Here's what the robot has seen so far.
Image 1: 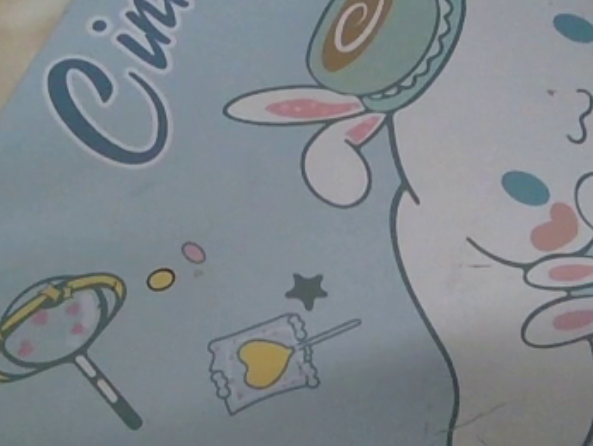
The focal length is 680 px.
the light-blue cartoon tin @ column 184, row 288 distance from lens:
102 mm
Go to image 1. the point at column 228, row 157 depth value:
110 mm
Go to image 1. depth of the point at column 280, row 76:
115 mm
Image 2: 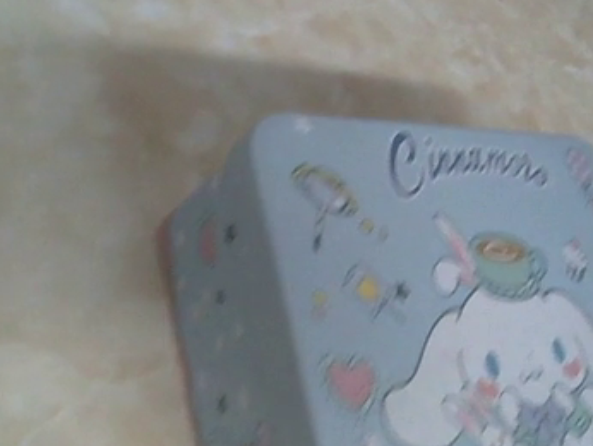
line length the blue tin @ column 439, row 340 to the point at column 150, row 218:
113 mm
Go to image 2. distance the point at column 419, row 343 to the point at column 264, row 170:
67 mm
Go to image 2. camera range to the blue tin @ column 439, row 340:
199 mm
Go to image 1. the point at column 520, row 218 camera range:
108 mm
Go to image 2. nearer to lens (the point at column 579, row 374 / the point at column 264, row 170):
The point at column 264, row 170
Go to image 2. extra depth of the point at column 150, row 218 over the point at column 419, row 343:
52 mm
